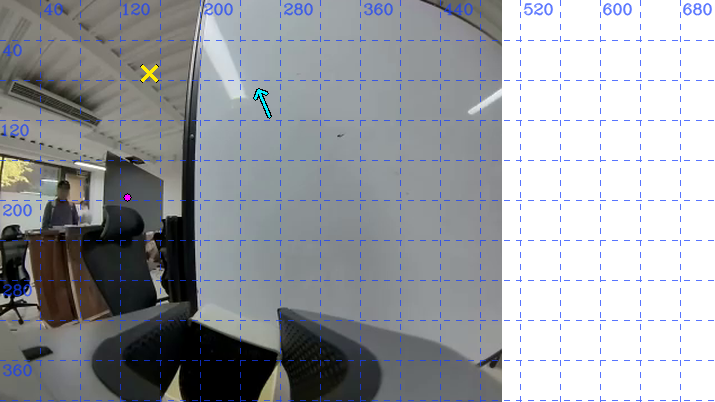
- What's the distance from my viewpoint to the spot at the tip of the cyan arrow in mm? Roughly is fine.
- 239mm from the camera.
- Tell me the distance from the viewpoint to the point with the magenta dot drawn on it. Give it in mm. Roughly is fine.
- Estimated at 1487mm.
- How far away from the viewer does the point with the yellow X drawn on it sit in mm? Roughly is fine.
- It's 2222mm away.
